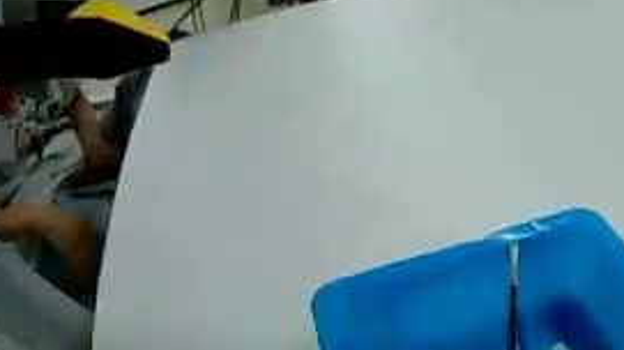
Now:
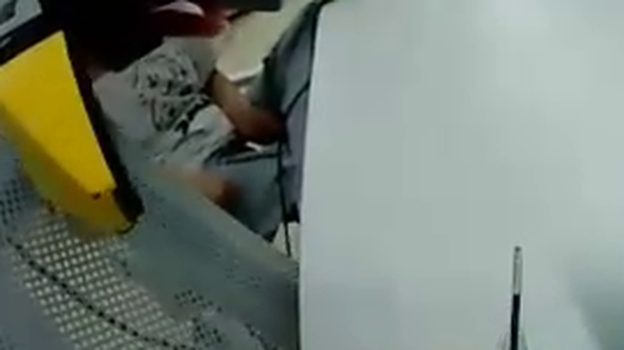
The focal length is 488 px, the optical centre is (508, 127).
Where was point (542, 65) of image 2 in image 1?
[326, 134]
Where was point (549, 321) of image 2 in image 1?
out of view
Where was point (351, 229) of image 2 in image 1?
[135, 288]
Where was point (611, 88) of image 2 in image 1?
[379, 165]
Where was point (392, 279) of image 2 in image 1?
[159, 341]
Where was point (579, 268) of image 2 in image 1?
[303, 349]
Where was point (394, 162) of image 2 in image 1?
[178, 226]
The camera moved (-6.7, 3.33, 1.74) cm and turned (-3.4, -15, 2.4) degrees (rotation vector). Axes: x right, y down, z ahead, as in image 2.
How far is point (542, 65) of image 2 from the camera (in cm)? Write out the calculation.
In image 1: (326, 134)
Lens distortion: too large to triangulate
Depth by eye ≈ 35.8 cm
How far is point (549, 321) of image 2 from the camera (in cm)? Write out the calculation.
In image 1: out of view, so can't triangulate
Depth by eye ≈ 18.3 cm
